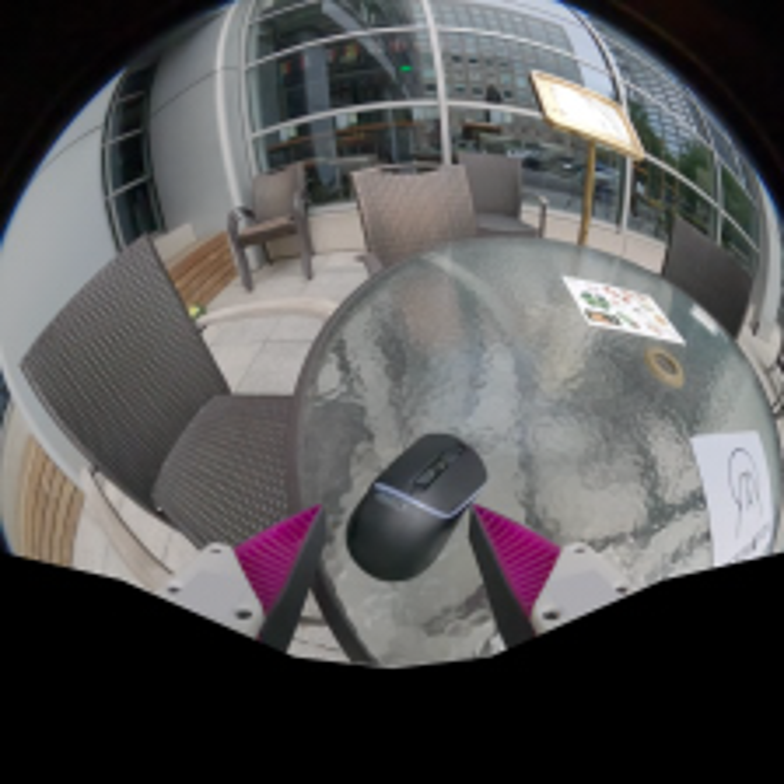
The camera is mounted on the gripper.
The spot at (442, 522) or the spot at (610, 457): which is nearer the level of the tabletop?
It's the spot at (610, 457).
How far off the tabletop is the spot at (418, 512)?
Its height is 3.7 cm.
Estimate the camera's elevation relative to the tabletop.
It's 21.7 cm up.
